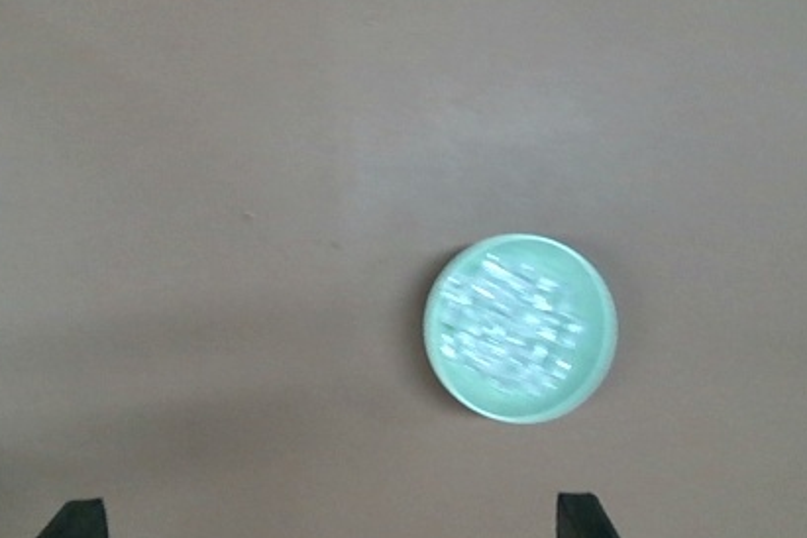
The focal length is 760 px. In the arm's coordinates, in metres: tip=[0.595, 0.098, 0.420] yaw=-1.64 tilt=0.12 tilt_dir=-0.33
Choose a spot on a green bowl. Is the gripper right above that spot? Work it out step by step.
Green bowl: at (586, 297)
Spot straight below the gripper: (347, 311)
Offset right in the image ≈ 0.179 m
Offset up in the image ≈ 0.009 m
Image right, in the arm's axes = (cos(yaw), sin(yaw)) = (cos(-1.64), sin(-1.64)) = (-0.069, -0.998)
Image up, in the arm's axes = (-sin(yaw), cos(yaw)) = (0.998, -0.069)
Move = offset right * image right + offset up * image up = 0.179 * (-0.069, -0.998) + 0.009 * (0.998, -0.069) = (-0.003, -0.179) m
New position = tip + move = (0.595, 0.098) + (-0.003, -0.179) = (0.592, -0.081) m
Length of the move = sqrt((-0.003)^2 + (-0.179)^2) = 0.179 m
Lined up (within 0.02 m)? 0.179 >= 0.02, so no
